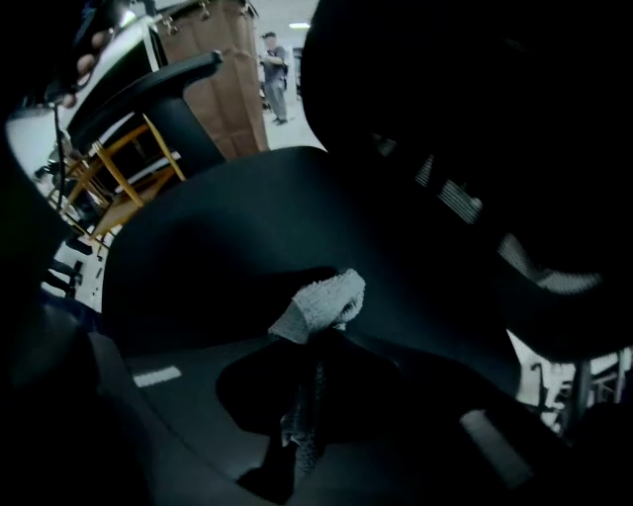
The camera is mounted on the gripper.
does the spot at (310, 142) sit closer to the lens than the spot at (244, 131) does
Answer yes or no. no
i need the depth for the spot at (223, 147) 0.520 meters
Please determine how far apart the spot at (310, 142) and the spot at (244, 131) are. 1.441 meters
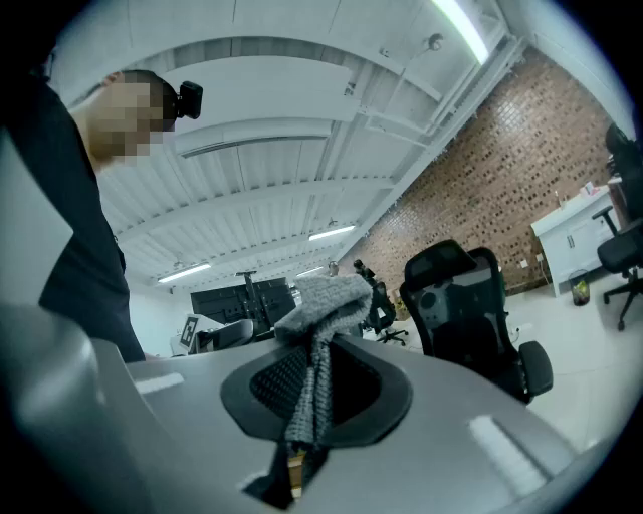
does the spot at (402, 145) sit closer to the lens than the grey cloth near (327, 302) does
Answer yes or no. no
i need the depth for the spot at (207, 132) 0.855 meters
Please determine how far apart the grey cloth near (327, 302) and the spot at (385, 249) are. 3.929 meters
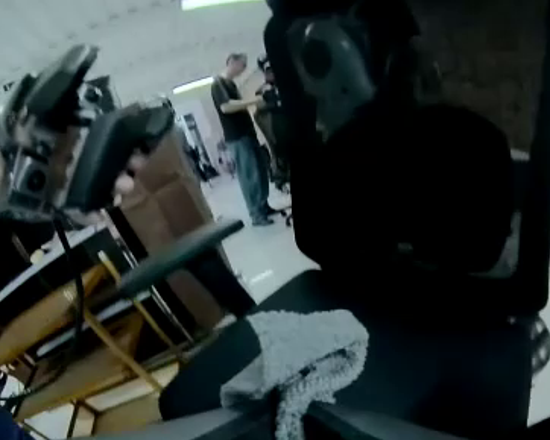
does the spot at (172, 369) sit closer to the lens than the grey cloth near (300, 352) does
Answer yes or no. no
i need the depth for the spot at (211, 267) 0.412 meters
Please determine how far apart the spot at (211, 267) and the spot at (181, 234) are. 0.486 meters
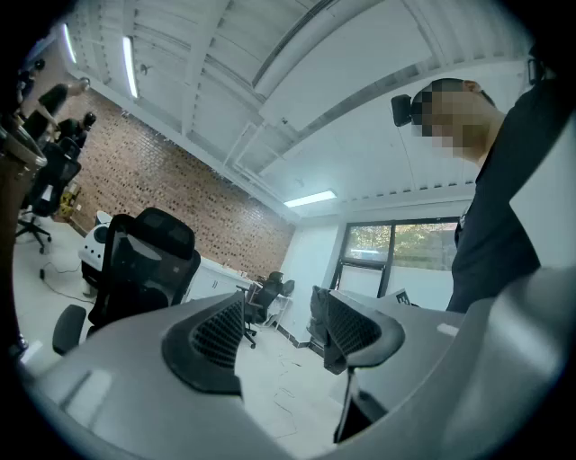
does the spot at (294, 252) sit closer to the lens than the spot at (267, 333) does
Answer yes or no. no
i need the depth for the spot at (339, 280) 2.489 meters
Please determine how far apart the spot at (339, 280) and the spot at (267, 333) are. 1.714 meters
